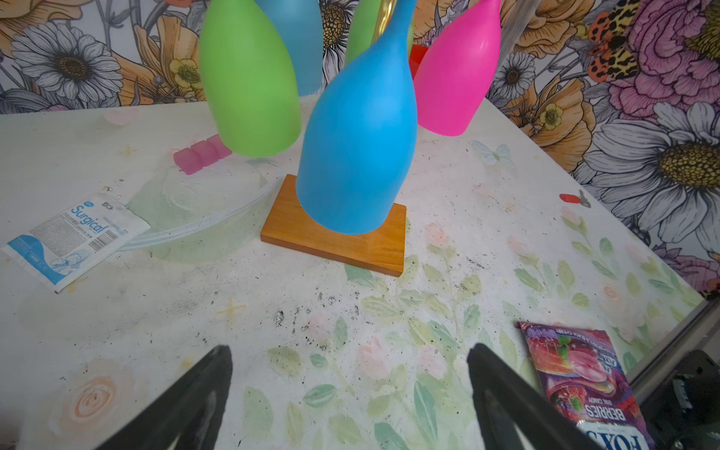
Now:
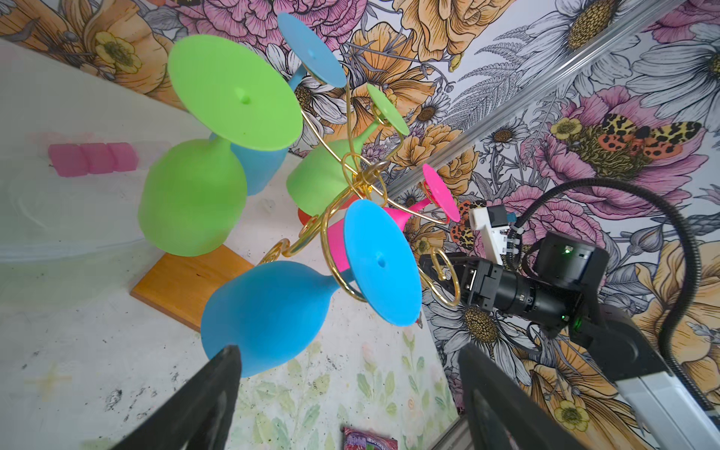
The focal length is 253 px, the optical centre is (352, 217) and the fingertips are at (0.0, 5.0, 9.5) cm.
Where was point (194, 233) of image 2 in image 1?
[263, 112]
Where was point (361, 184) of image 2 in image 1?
out of view
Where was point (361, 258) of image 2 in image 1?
out of view
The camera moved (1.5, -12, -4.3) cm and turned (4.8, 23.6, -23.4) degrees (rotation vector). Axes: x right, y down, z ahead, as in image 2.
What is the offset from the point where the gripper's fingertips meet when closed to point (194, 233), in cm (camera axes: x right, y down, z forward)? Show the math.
Match in image 1: (263, 112)
Lens distortion: small
Corrected for the turn = (263, 112) rotated by (-4.8, -23.6, 23.4) degrees = (189, 61)
Disparity in y = 61 − 233 = -172 px
Pixels from centre = 61 − 217 = -156 px
Depth = (focal length × move down − pixels from centre × move ahead) ÷ disparity = (253 × (-12) − (-156) × (-4.3)) ÷ (-172) = (-3036 − 670.8) ÷ (-172) = -3706.8 ÷ (-172) = 21.6 cm
Right of the camera ≈ -13.5 cm
Down from the camera ≈ 1.2 cm
From the fingertips = (right, down, depth) − fingertips = (-13.5, 1.2, 21.6) − (0.0, 5.0, 9.5) = (-13.5, -3.8, 12.1) cm
Would the fingertips close on that exact spot? no
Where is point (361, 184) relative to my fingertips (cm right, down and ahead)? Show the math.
Match in image 1: out of view, so can't triangulate
Estimated depth ≈ 23.0 cm
Right of the camera = (x − centre x) × depth ÷ focal length = (361 − 352) × 23.0 ÷ 253 = 0.8 cm
Down from the camera = (y − centre y) × depth ÷ focal length = (184 − 217) × 23.0 ÷ 253 = -3.0 cm
From the fingertips = (right, down, depth) − fingertips = (0.8, -3.0, 23.0) − (0.0, 5.0, 9.5) = (0.8, -8.0, 13.5) cm
Would the fingertips close on that exact spot? no
